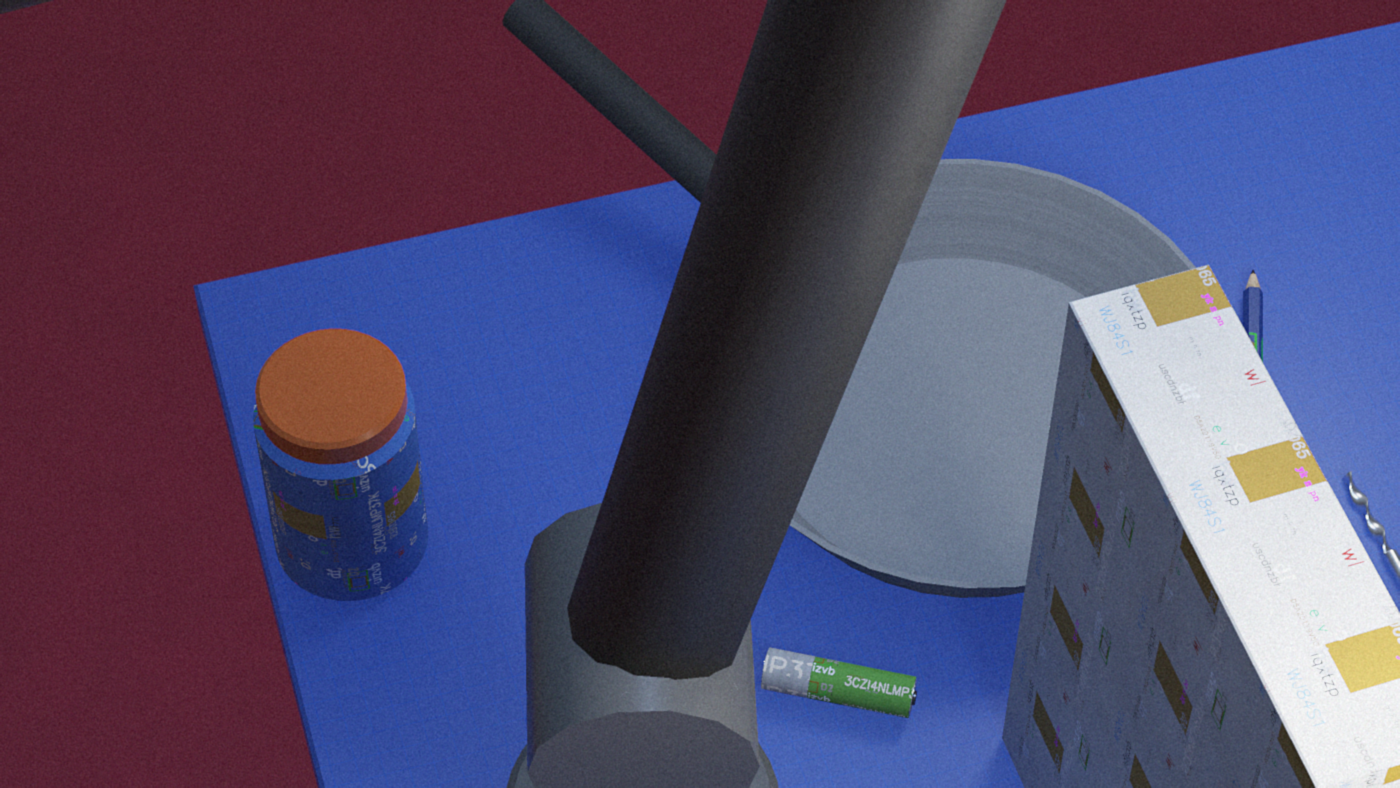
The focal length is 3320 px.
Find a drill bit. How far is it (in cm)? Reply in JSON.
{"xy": [1374, 526], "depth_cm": 148.4}
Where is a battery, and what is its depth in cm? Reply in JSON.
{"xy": [839, 682], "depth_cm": 142.0}
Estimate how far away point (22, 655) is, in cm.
228.9
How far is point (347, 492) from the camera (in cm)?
139.0
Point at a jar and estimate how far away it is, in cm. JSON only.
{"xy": [341, 464], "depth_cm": 138.0}
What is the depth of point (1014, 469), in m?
1.502
